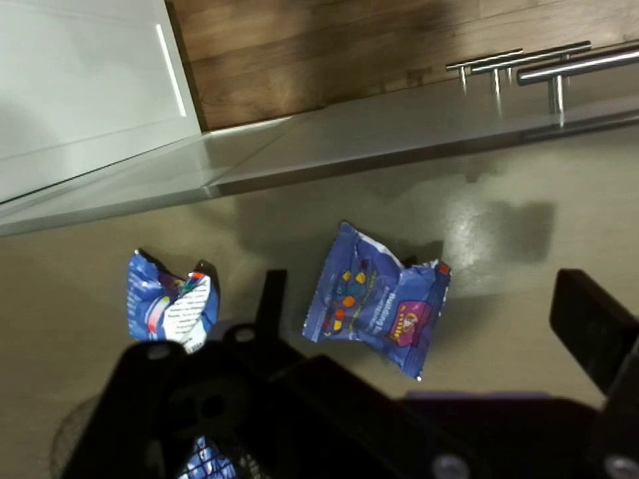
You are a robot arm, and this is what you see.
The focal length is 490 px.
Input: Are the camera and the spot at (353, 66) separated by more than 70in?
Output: no
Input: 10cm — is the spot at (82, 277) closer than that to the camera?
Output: no
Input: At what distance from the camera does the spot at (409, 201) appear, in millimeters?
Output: Approximately 248mm.
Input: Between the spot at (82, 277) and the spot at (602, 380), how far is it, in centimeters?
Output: Somewhere around 27.4cm.
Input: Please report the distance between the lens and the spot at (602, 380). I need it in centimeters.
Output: About 13.0cm.
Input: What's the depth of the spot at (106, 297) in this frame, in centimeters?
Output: That's 29.7cm.
